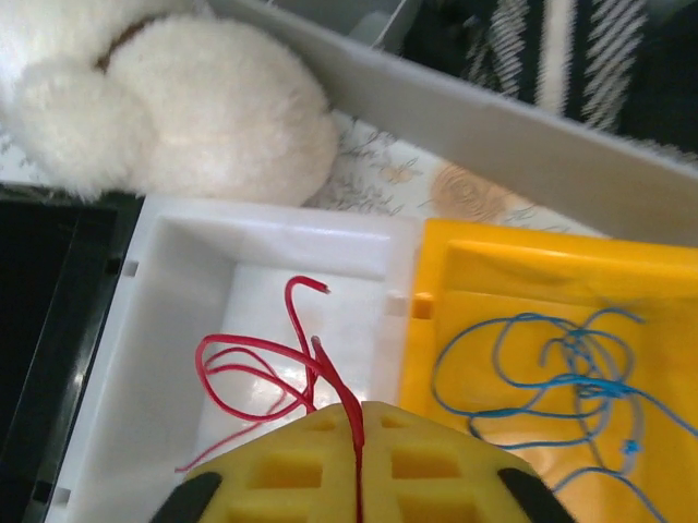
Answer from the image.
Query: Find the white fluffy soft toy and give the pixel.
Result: (207, 120)
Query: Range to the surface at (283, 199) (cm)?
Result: 19.4
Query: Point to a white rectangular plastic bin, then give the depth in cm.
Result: (273, 234), 18.3 cm
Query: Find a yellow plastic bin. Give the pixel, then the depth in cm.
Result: (524, 256), 15.3 cm
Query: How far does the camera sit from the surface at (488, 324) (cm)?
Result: 21.8
